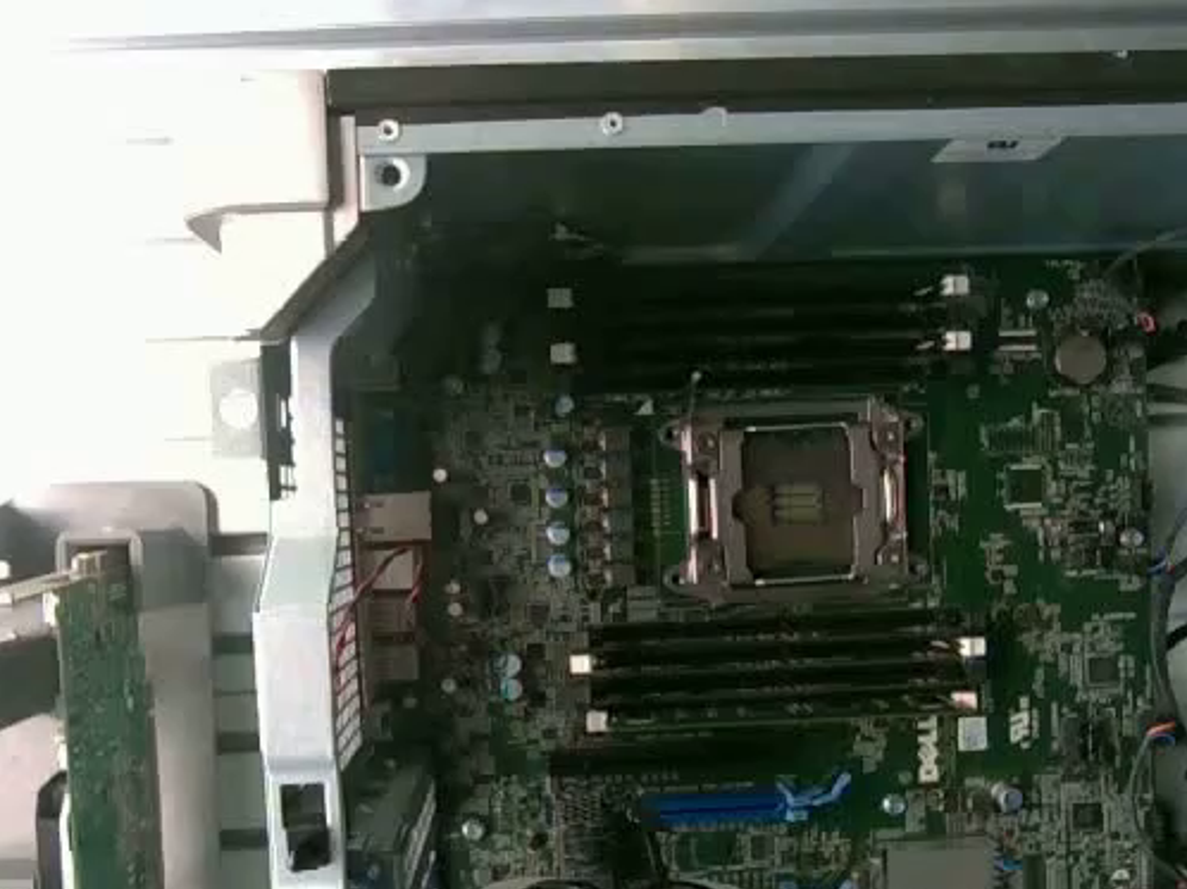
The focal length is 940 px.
To centre the processor socket in the shot, which way should the camera pan, right or left?
Right.
For someone facing the lens head-on, which arm, left or right, could reach the processor socket without crossing their body?
Left.
